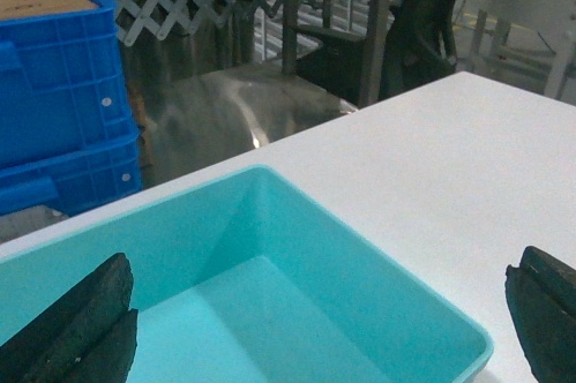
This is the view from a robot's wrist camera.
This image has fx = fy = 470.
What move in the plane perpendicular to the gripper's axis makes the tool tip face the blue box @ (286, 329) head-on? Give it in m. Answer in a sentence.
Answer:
Jog 0.007 m to the left and 0.249 m down.
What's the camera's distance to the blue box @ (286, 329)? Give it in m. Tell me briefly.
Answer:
Somewhere near 0.383 m.
